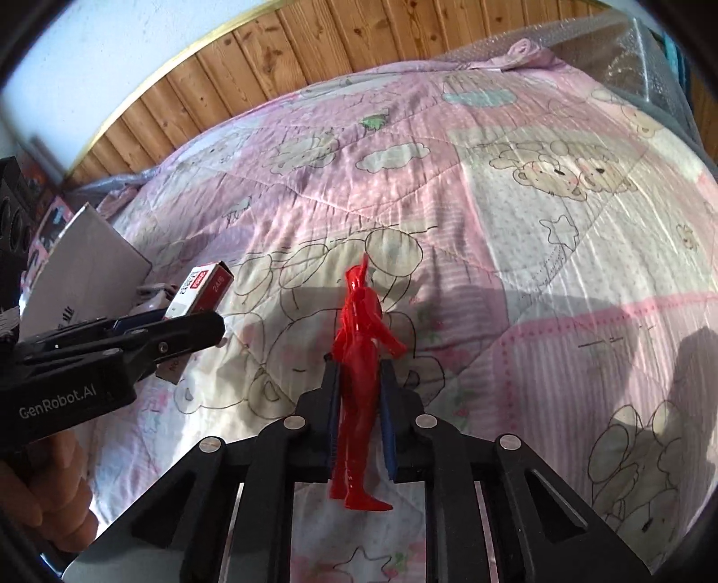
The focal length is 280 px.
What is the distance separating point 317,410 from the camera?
3.30 inches

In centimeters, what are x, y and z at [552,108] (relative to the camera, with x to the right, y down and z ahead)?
(25.5, -24.4, 22.5)

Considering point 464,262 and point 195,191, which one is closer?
point 464,262

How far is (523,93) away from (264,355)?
451 millimetres

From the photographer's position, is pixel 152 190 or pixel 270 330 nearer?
pixel 270 330

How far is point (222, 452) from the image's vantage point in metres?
0.06

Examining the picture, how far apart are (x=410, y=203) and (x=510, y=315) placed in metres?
0.11

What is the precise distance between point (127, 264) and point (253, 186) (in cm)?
17.6

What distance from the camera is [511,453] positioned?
58mm

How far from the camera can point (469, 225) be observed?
0.543 feet

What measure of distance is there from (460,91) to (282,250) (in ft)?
1.11

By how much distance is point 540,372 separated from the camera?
0.11 meters

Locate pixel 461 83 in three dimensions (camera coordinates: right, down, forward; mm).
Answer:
(166, -334, 311)

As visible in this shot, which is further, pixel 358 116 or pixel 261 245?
pixel 358 116

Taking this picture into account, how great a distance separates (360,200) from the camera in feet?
0.68

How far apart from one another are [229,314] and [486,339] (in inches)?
6.62

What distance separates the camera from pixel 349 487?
10.0 cm

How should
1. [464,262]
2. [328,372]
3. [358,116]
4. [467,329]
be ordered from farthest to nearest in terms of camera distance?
[358,116] > [464,262] > [467,329] > [328,372]

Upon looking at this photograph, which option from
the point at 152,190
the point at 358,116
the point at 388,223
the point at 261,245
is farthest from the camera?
the point at 152,190

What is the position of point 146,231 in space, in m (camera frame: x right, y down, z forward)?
(-0.337, -0.107, 0.344)

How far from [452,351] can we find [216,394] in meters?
0.14

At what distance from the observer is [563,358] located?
0.11 m

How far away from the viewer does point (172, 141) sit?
0.49m
